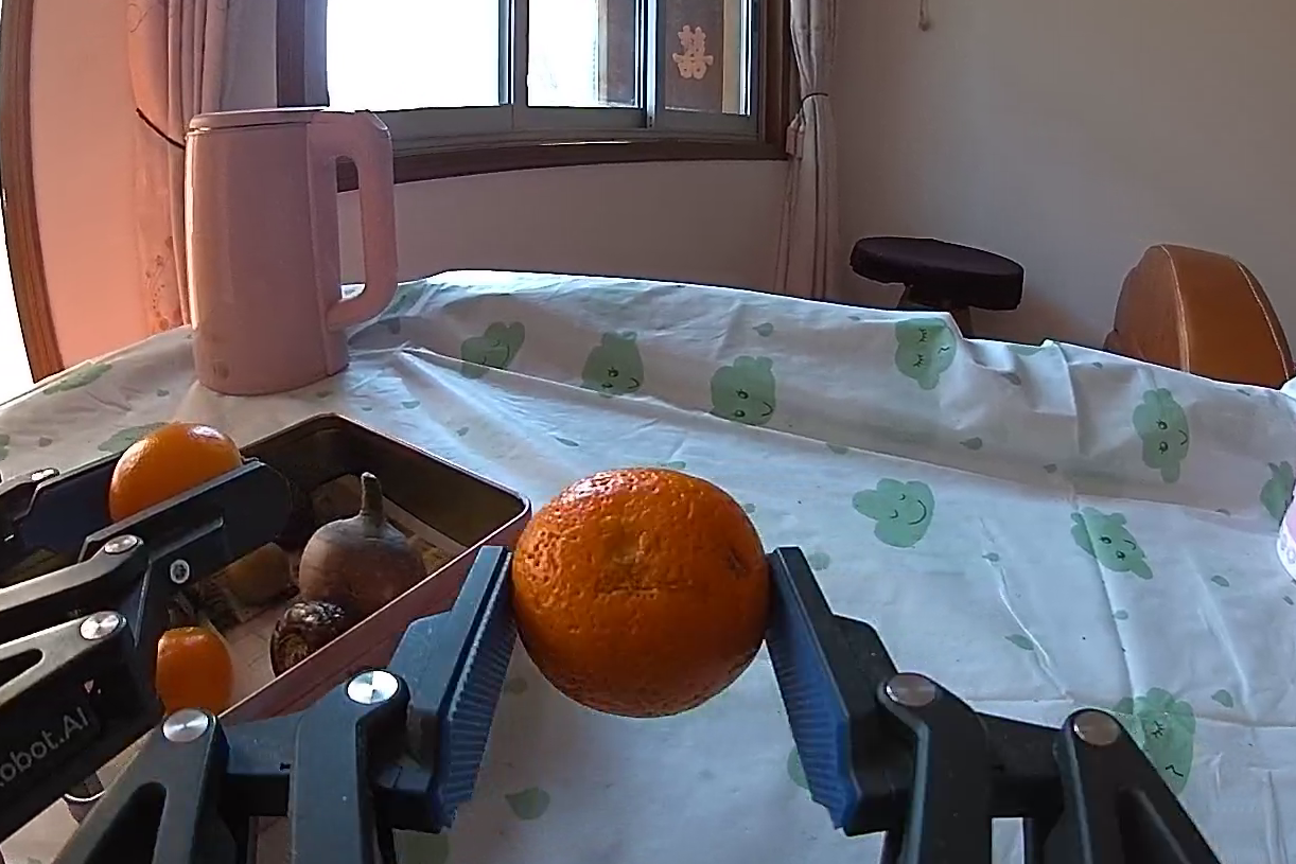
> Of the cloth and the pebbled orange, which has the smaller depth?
pebbled orange
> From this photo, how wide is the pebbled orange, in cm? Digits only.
4.3
